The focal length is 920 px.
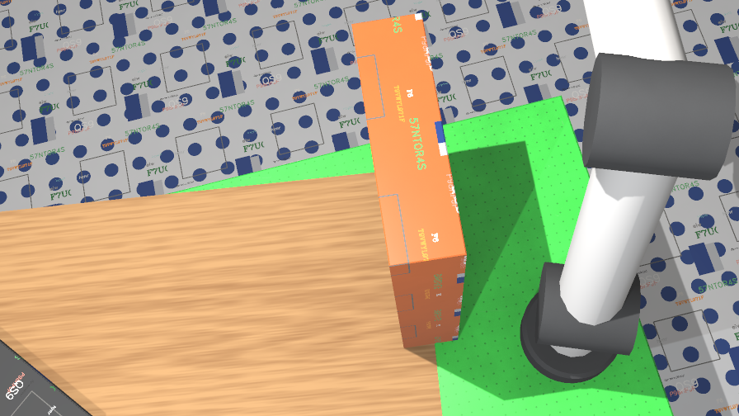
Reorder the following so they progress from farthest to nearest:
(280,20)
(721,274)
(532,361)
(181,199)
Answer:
(280,20), (721,274), (181,199), (532,361)

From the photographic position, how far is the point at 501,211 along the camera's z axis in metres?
0.959

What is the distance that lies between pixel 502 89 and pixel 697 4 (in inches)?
16.34

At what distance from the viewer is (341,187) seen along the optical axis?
3.214ft

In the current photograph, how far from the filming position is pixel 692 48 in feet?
5.674

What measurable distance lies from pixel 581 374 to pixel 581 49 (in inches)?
39.95

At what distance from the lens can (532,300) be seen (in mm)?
892

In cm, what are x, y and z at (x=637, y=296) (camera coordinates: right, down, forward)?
(22.3, 7.4, 76.5)

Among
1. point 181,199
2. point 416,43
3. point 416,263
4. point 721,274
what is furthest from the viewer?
point 721,274

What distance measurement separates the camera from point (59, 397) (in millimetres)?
912

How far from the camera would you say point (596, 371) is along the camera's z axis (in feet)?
2.837

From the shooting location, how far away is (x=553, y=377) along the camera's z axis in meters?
0.883

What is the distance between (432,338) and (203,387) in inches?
9.28

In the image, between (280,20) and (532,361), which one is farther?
(280,20)

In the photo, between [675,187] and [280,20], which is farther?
[280,20]

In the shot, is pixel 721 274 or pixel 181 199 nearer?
pixel 181 199

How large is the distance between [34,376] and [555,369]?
51.6 centimetres

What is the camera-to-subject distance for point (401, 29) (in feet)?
2.293

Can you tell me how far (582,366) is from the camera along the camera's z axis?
86.5 centimetres

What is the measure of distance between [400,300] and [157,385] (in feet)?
1.059

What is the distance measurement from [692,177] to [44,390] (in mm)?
659

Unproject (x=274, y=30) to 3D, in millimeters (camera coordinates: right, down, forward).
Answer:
(-188, -350, 1806)

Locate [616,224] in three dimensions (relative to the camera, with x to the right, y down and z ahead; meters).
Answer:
(0.172, 0.011, 0.639)
